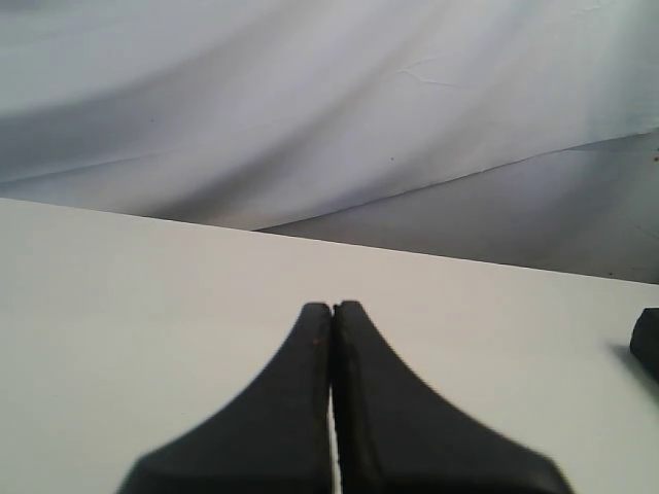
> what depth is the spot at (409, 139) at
88 centimetres
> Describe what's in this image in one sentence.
Two dark gripper fingers point out over a nearly empty pale tabletop, with a draped whitish sheet behind it and part of a black object at the right edge.
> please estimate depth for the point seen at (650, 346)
50 centimetres
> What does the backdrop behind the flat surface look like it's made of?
Whitish fabric or sheeting
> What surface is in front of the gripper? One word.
Table
